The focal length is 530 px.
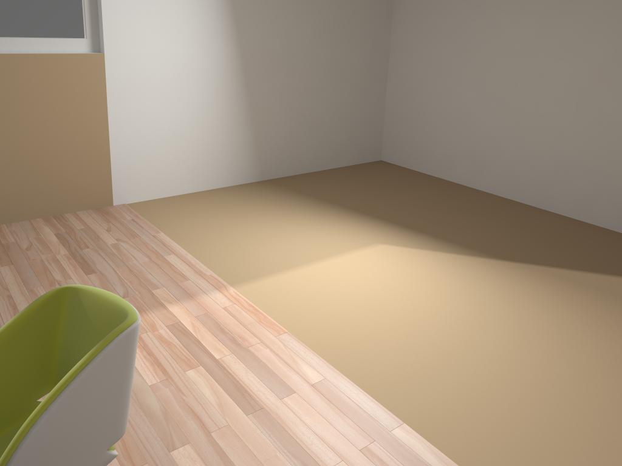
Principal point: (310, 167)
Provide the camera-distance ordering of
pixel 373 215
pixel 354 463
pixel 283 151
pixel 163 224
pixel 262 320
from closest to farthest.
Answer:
1. pixel 354 463
2. pixel 262 320
3. pixel 163 224
4. pixel 373 215
5. pixel 283 151

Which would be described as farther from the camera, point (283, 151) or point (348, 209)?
point (283, 151)

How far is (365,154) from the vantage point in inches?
254

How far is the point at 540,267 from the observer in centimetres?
378

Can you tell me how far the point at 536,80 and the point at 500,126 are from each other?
0.57 meters

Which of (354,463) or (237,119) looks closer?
(354,463)

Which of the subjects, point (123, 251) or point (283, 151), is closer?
point (123, 251)

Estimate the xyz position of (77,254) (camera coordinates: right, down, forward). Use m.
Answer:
(-1.61, 0.60, 3.68)

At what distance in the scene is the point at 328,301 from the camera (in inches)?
126

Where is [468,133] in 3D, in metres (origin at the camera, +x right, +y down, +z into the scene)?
(1.64, -0.35, 5.59)

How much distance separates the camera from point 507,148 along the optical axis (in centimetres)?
525

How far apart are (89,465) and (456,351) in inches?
75.1

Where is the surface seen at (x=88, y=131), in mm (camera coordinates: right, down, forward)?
(-1829, -293, 4391)

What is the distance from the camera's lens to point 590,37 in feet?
14.8

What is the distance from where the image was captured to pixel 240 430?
2.16 m

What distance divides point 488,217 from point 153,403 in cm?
338

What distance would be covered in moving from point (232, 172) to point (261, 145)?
407 millimetres

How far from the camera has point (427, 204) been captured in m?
5.04

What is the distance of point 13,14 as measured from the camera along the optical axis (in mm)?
3973

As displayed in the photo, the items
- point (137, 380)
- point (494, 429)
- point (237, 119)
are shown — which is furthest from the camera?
point (237, 119)

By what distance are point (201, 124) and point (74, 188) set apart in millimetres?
1246

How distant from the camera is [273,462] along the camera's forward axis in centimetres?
201

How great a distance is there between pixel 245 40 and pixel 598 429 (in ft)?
13.4
